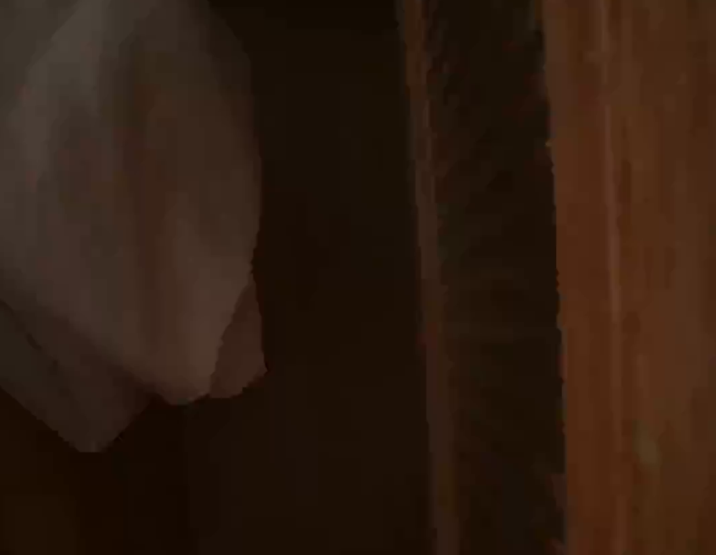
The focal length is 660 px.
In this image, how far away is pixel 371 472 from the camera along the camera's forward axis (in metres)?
0.37

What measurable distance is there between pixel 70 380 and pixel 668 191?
187mm

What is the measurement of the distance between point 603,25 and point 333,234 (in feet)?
1.03

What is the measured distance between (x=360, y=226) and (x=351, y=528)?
0.18m

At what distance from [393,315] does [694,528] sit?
31.4 cm

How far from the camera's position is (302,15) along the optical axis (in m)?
0.39

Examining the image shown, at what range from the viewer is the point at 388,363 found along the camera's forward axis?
1.243 ft

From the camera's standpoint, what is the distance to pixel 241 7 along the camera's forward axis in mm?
388

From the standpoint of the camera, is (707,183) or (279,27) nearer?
(707,183)

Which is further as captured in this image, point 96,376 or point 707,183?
point 96,376

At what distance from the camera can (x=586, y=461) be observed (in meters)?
0.07

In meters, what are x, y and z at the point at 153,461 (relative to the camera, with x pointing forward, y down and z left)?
(0.328, 0.091, 0.106)

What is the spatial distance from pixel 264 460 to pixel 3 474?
0.19 meters

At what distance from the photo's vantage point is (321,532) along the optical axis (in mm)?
372

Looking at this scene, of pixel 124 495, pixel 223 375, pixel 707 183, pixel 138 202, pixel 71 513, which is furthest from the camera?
pixel 124 495

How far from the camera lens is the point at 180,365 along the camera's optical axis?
7.57 inches

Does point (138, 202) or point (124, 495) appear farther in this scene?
point (124, 495)

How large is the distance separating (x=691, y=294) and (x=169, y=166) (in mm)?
157

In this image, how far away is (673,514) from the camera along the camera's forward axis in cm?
6.8

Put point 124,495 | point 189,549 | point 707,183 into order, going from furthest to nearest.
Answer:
point 189,549 > point 124,495 > point 707,183

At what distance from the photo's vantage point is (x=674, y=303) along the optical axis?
0.227ft

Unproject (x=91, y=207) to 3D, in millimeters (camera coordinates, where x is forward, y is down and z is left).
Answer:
(170, -19, 67)

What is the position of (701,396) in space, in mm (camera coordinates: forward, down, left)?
(68, 12, -38)
